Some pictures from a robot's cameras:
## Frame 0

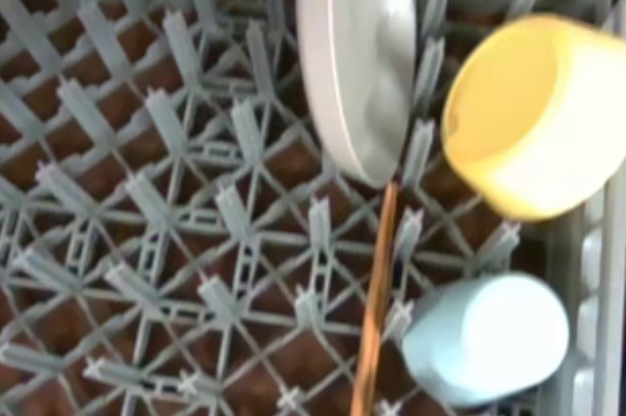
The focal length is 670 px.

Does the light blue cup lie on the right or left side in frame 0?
Right

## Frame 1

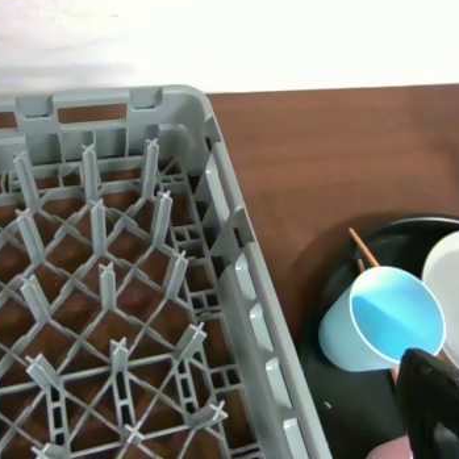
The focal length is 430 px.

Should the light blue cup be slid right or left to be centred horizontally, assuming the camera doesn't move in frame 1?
Left

